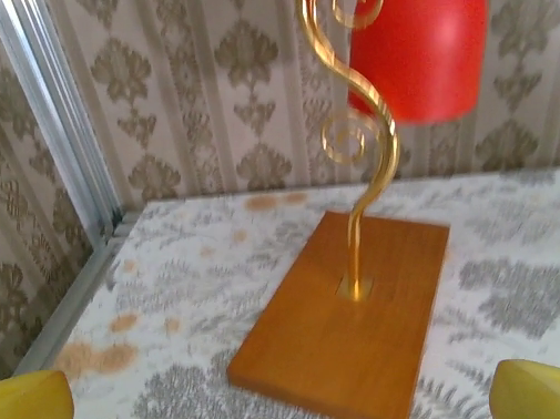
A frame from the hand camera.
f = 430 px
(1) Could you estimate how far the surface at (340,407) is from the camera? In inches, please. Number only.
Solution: 10.2
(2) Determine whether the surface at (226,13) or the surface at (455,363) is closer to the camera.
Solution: surface at (455,363)
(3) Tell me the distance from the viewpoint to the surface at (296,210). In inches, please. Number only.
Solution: 19.4
